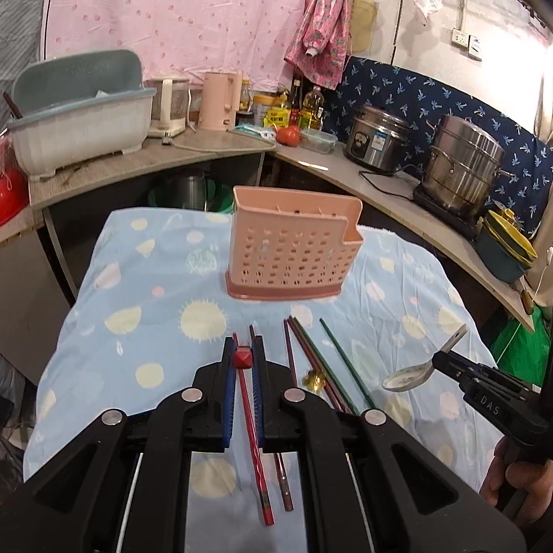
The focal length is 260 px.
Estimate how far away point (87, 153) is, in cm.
52.9
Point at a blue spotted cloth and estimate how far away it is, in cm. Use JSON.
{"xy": [154, 314], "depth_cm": 32.9}
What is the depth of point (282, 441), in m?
0.06
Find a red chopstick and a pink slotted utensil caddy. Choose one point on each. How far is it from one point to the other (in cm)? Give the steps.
Red chopstick: at (260, 479), depth ≈ 20.0 cm
Pink slotted utensil caddy: at (296, 243), depth ≈ 32.1 cm
Gap across the image ≈ 24.5 cm
Depth gap = 32.1 − 20.0 = 12.1 cm
Total distance = √(gap across the image² + depth gap²) = √(24.5² + 12.1²) = 27.3 cm
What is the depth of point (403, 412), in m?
0.26
